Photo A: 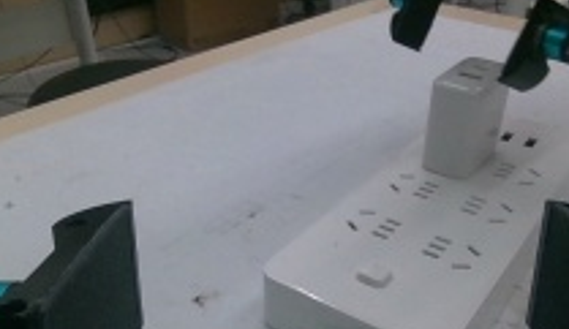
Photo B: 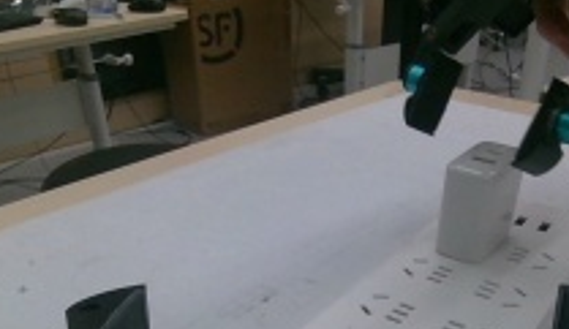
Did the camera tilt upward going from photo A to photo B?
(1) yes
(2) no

1

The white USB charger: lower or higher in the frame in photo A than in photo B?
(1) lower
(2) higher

2

